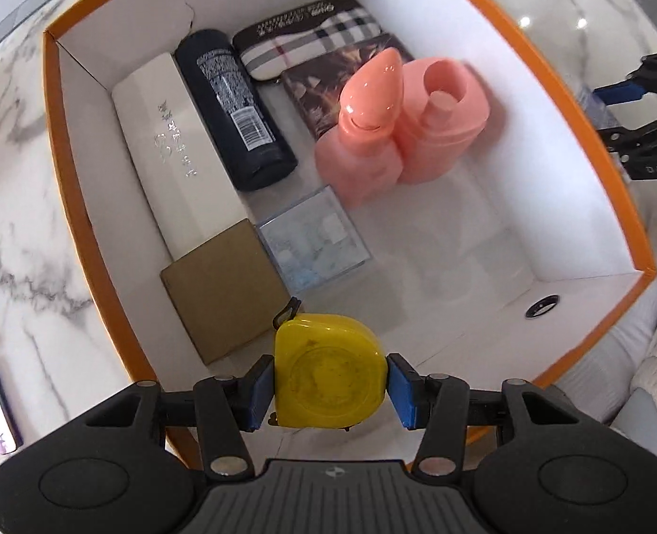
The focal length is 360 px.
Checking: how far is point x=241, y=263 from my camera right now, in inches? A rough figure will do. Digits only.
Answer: 7
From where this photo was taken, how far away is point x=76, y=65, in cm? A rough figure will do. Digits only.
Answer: 15
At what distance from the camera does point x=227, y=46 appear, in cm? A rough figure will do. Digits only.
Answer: 21
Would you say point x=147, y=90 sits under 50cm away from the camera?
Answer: Yes.
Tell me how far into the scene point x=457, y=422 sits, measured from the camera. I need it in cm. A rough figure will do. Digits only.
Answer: 7
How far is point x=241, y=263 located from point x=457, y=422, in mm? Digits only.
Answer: 133
